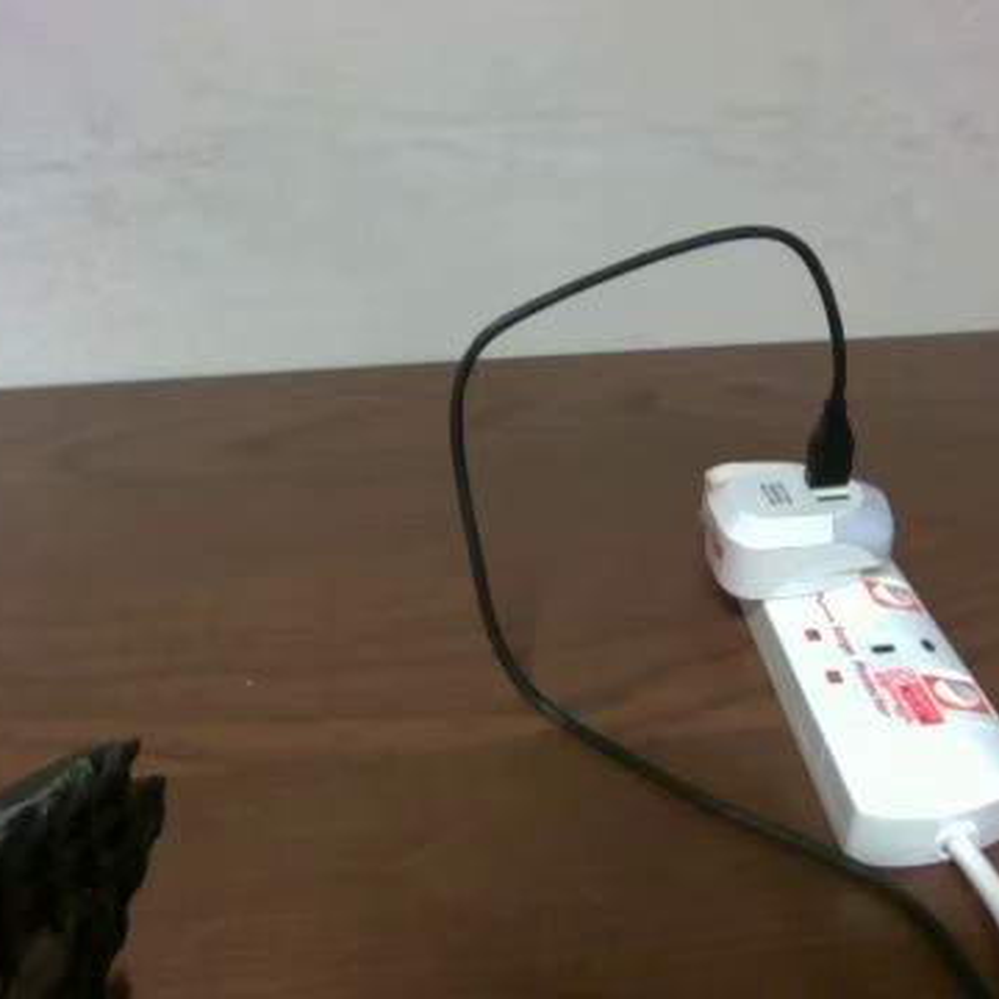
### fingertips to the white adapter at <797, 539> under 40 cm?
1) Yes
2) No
1)

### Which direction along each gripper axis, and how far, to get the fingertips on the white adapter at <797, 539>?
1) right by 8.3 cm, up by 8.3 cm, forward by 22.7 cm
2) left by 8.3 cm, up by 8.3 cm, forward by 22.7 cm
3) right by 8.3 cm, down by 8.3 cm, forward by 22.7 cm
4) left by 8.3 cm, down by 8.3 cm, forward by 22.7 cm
3)

